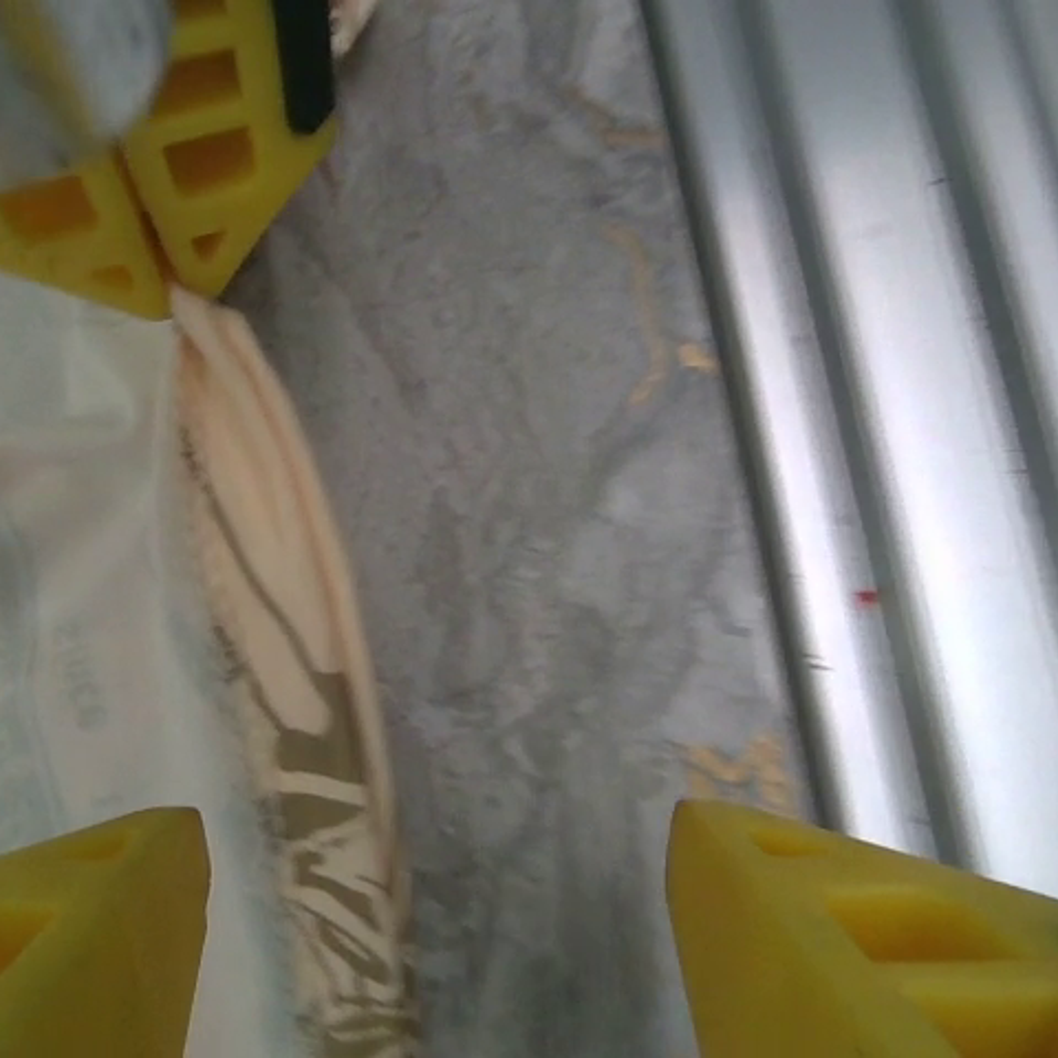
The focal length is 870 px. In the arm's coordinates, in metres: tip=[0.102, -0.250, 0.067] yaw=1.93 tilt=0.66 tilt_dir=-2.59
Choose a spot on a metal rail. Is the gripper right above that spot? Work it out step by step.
Metal rail: pixel (940, 441)
Going straight down, the gripper lands at: (481, 801)
Offset right in the image ≈ 0.079 m
Offset up in the image ≈ 0.059 m
Image right, in the arm's axes = (cos(yaw), sin(yaw)) = (cos(1.93), sin(1.93)) = (-0.352, 0.936)
Image up, in the arm's axes = (-sin(yaw), cos(yaw)) = (-0.936, -0.352)
Move = offset right * image right + offset up * image up = 0.079 * (-0.352, 0.936) + 0.059 * (-0.936, -0.352) = (-0.083, 0.053) m
Target = tip + move = (0.102, -0.250) + (-0.083, 0.053) = (0.019, -0.197) m
Distance to move = sqrt((-0.083)^2 + 0.053^2) = 0.098 m
Lined up (within 0.02 m)? 0.098 >= 0.02, so no
